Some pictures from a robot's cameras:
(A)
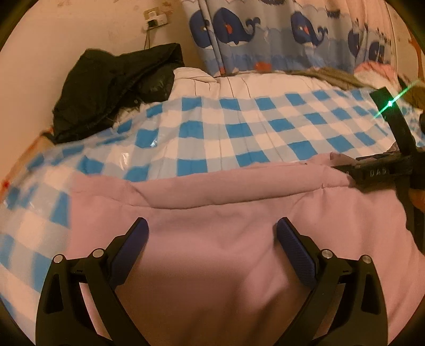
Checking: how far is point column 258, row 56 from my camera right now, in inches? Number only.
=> 25
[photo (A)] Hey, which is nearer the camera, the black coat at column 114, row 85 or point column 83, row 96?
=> point column 83, row 96
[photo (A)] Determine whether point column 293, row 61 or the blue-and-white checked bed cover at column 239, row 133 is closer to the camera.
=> blue-and-white checked bed cover at column 239, row 133
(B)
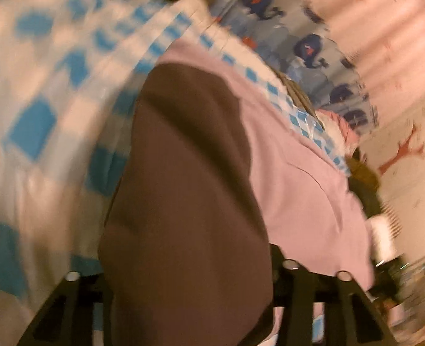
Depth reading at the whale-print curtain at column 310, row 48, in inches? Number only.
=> 33
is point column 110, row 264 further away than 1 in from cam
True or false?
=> true
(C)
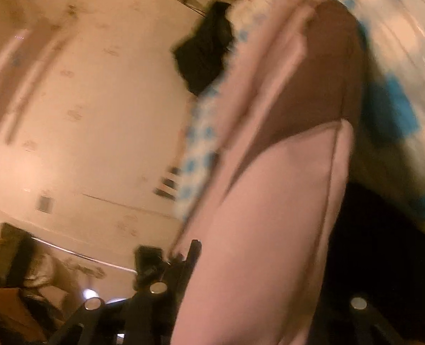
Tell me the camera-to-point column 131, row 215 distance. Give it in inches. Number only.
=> 40
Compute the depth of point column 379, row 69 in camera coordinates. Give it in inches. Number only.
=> 5
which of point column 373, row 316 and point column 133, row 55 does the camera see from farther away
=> point column 133, row 55
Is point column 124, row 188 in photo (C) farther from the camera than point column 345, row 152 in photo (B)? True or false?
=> false
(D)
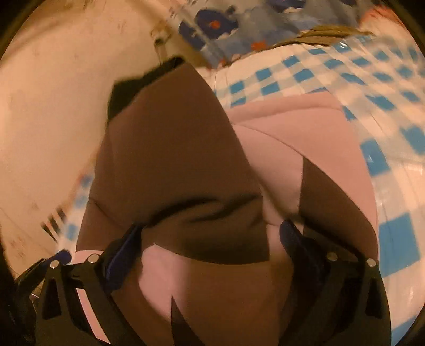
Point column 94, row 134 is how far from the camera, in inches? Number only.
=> 27
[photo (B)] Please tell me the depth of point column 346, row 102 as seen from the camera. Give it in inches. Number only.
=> 45
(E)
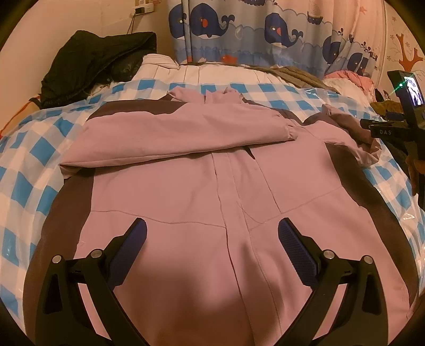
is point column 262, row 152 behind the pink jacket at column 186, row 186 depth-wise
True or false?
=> true
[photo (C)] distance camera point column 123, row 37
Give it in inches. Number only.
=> 50
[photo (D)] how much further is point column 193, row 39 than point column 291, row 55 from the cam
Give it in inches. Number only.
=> 10
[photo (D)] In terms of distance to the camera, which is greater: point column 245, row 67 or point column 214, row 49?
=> point column 214, row 49
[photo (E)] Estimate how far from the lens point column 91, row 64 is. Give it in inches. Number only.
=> 16
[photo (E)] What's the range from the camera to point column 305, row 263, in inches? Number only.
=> 3
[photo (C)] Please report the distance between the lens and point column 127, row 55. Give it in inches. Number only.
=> 48
